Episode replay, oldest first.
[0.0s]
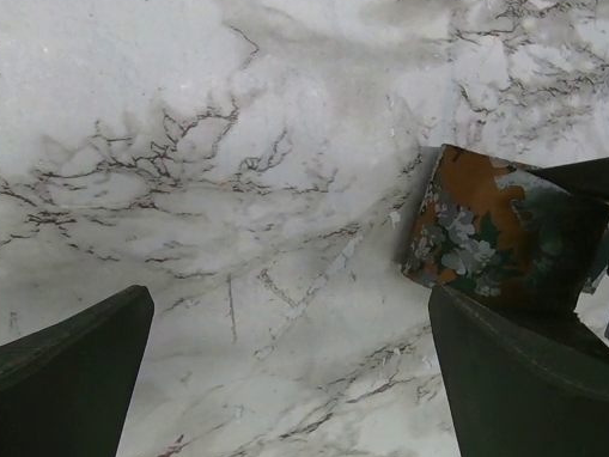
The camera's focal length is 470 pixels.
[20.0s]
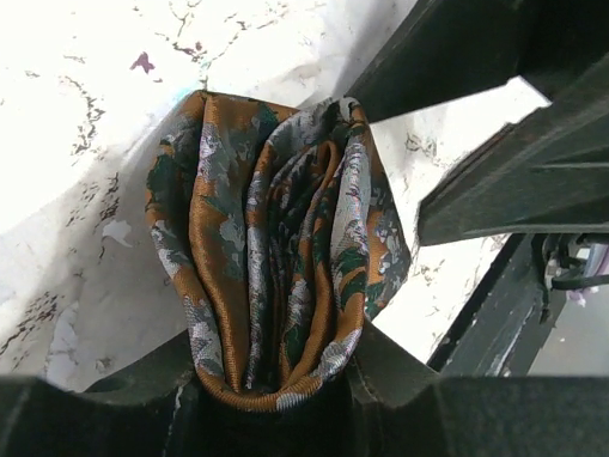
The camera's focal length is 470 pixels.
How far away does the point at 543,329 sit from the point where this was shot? 41.3 cm, roughly.
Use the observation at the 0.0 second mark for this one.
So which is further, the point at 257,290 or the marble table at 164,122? The point at 257,290 sits farther back.
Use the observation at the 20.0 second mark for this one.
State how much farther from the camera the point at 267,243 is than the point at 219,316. By about 2.7 cm.
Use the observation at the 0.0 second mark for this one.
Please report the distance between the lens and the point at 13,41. I'd estimate 15.6 cm.
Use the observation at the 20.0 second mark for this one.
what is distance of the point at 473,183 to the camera 12.5 cm or so.
